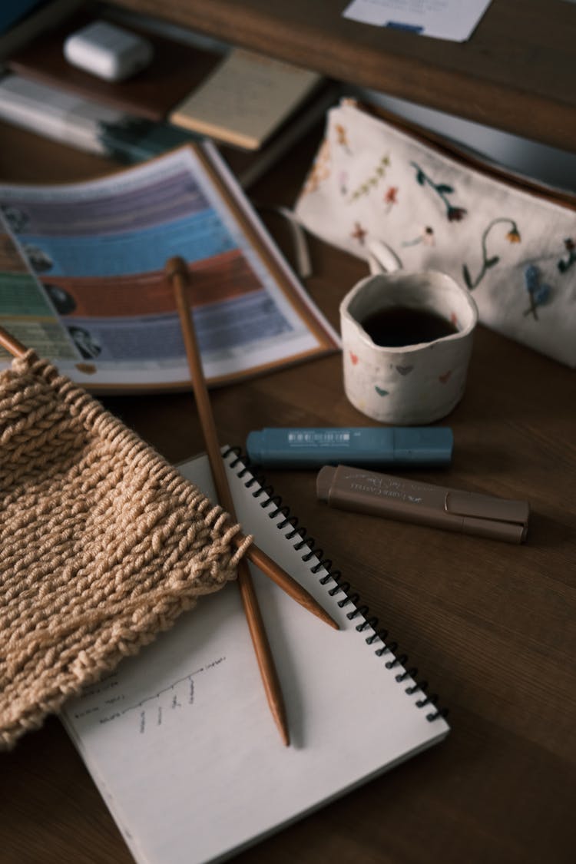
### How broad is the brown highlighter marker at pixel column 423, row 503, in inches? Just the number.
0.9

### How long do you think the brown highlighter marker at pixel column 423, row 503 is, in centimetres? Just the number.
11.8

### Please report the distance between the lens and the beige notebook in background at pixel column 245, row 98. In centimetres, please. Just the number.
96.7

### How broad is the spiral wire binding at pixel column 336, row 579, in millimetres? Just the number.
12

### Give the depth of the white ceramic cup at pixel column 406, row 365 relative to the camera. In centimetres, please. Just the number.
73.0

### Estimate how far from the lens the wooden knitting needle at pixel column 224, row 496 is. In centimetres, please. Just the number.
72.1

